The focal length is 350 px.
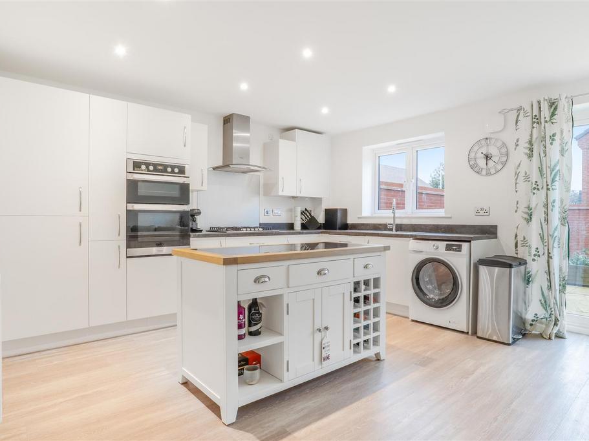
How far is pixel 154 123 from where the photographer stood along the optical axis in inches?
132

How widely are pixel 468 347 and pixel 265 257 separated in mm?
2132

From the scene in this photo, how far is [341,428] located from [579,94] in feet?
11.8

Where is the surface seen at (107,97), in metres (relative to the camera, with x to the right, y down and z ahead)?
(-1.88, -1.23, 3.47)

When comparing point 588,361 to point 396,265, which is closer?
point 588,361

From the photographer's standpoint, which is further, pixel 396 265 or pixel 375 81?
pixel 396 265

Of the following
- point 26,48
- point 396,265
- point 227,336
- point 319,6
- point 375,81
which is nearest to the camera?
point 227,336

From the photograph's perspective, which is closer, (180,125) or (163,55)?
(163,55)

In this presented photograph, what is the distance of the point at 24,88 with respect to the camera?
2701 millimetres

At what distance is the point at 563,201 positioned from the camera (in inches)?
128

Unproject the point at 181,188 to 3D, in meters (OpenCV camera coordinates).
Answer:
(-1.13, -0.32, 3.47)

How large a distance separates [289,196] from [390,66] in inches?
102

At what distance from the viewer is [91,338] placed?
3.05m

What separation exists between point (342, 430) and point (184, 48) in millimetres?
2750

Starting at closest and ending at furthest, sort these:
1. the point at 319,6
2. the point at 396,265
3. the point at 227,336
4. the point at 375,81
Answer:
the point at 227,336
the point at 319,6
the point at 375,81
the point at 396,265

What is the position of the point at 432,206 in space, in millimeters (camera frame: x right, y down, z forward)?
(1784, -175, 4541)

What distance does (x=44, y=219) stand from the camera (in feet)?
9.12

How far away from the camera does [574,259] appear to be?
3.48 m

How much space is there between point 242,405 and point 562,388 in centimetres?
200

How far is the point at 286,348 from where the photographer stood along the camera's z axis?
2.01 m

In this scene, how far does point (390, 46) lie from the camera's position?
2628 millimetres

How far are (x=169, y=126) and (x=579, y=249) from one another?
4.21 meters

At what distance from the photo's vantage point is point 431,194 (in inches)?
179
